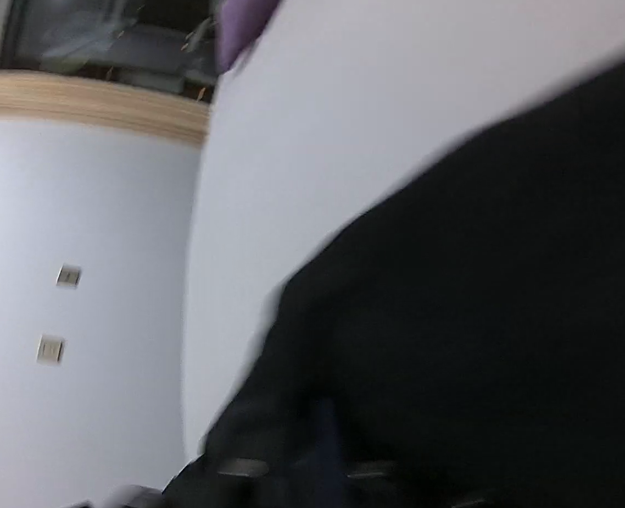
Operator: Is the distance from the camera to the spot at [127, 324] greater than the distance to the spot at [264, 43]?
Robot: yes
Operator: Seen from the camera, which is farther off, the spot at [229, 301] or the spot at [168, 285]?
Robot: the spot at [168, 285]
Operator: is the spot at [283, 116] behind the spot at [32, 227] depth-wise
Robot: no
